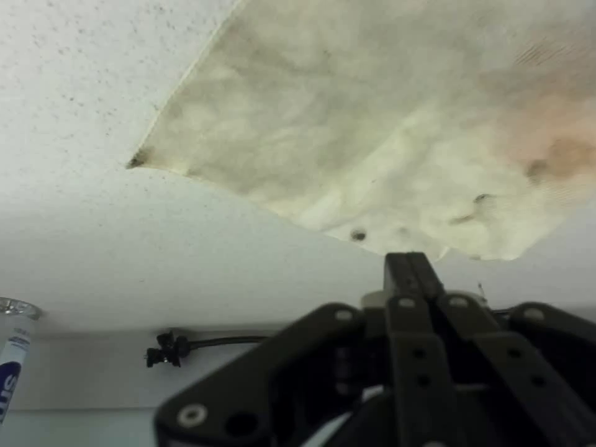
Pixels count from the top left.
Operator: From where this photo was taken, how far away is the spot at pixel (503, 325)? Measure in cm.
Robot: 12.1 cm.
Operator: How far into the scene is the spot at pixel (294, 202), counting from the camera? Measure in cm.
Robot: 36.9 cm.
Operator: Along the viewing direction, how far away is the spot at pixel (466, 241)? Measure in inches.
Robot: 16.4 in.
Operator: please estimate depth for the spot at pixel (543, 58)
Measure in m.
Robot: 0.234 m.
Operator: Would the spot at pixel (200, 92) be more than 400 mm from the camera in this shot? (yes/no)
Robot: No.
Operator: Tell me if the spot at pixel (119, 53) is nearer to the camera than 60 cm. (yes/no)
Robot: Yes.
